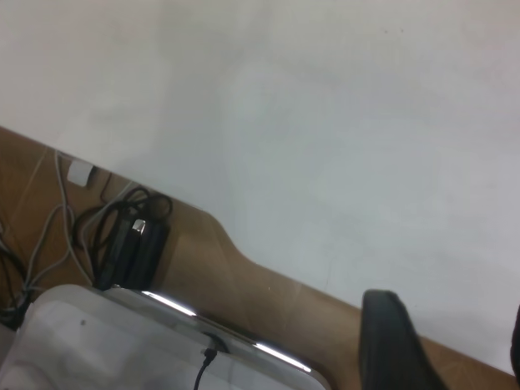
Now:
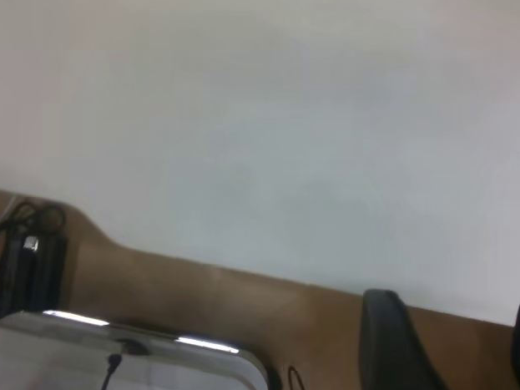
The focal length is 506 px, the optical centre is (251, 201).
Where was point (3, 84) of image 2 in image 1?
[172, 101]
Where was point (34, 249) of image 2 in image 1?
[140, 231]
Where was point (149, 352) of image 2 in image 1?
[230, 351]
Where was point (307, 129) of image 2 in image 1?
[435, 185]
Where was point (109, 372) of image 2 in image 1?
[204, 365]
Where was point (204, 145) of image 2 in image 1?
[335, 183]
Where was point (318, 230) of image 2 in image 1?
[429, 281]
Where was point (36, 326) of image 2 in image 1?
[136, 304]
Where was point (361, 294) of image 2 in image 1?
[462, 351]
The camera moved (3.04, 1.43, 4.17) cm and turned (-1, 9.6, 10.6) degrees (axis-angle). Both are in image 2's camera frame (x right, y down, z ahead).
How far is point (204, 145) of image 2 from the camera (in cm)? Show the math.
In image 1: (335, 183)
Lens distortion: small
Without the rotation = (335, 183) rotated by (1, -9.6, -10.6) degrees = (244, 167)
Shift in x = 244 − 204 = 40 px
Pixels from centre = 244 − 251 = -7 px
Depth = (focal length × move right − pixels from centre × move ahead) / shift = (506 × 3.04 − (-7) × 4.17) / 40 = (1538.24 − (-29.19)) / 40 = 1567.43 / 40 = 39.2 cm
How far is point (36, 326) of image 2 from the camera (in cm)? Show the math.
In image 1: (136, 304)
Lens distortion: small
Without the rotation = (136, 304) rotated by (1, -9.6, -10.6) degrees = (65, 328)
Shift in x = 65 − 36 = 29 px
Pixels from centre = 65 − 251 = -186 px
Depth = (focal length × move right − pixels from centre × move ahead) / shift = (506 × 3.04 − (-186) × 4.17) / 29 = (1538.24 − (-775.62)) / 29 = 2313.86 / 29 = 79.8 cm
